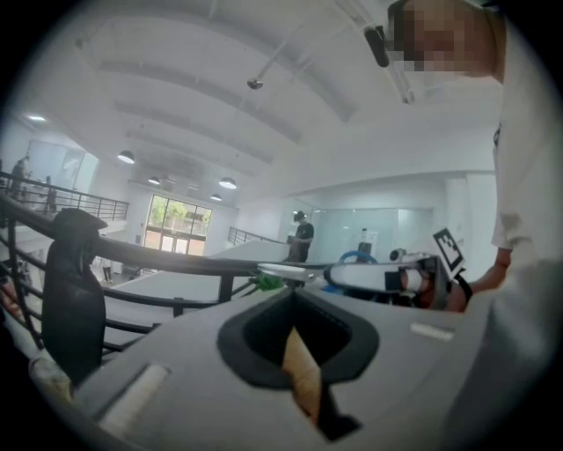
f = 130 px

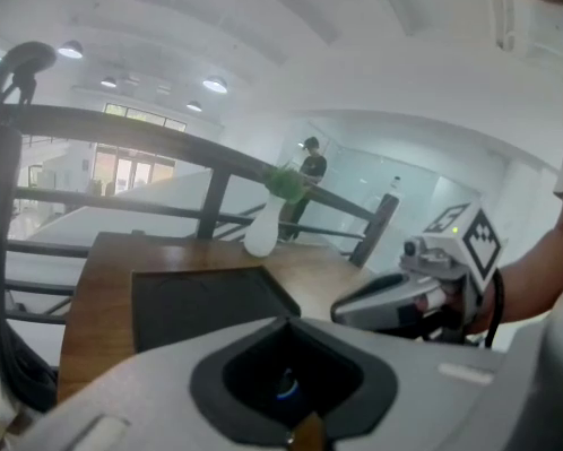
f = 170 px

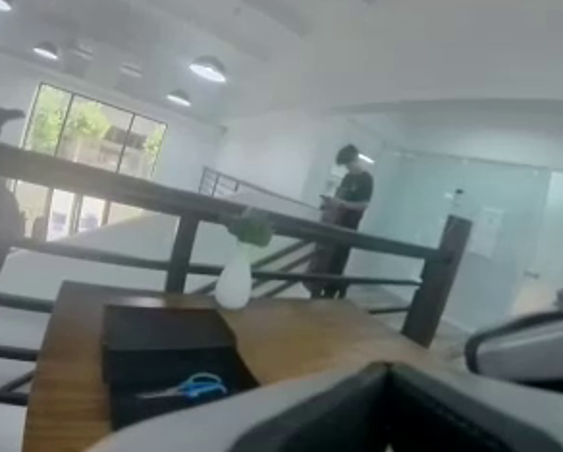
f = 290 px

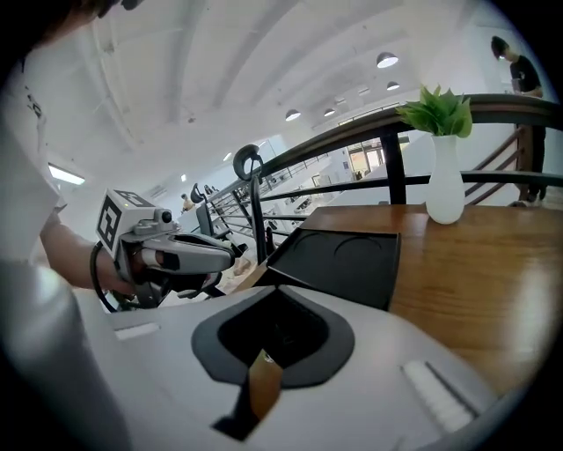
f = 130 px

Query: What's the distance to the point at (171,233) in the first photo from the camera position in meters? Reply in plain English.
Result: By my estimate, the point at (171,233) in the first photo is 5.35 m from the camera.
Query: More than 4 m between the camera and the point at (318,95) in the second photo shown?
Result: No.
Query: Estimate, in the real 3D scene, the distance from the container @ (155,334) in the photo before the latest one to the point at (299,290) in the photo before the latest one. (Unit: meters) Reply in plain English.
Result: The container @ (155,334) in the photo before the latest one and the point at (299,290) in the photo before the latest one sit about 2.64 m from each other.
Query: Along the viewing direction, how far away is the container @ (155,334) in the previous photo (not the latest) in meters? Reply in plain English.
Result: The z-distance from the camera to the container @ (155,334) in the previous photo (not the latest) is 0.57 m.
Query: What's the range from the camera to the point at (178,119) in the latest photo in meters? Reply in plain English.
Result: The point at (178,119) in the latest photo sits 2.80 m from the camera.
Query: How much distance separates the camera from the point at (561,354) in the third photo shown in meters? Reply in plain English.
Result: The estimated depth of the point at (561,354) in the third photo shown from the camera is 0.10 m.
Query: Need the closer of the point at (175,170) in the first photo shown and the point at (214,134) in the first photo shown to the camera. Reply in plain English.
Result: From the camera's viewpoint, the closer of the point at (175,170) in the first photo shown and the point at (214,134) in the first photo shown is the point at (214,134) in the first photo shown.
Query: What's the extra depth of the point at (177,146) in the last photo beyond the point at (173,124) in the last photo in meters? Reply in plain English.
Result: The depth of the point at (177,146) in the last photo minus the depth of the point at (173,124) in the last photo comes out to 0.54 m.
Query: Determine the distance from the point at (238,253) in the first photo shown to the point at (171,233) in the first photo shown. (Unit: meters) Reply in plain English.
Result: A straight line from the point at (238,253) in the first photo shown to the point at (171,233) in the first photo shown would be 5.95 m long.
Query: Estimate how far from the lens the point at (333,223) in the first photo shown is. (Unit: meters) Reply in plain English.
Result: The point at (333,223) in the first photo shown appears at a camera distance of 4.48 m.
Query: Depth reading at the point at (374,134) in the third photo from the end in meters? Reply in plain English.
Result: The estimated depth of the point at (374,134) in the third photo from the end from the camera is 3.65 m.
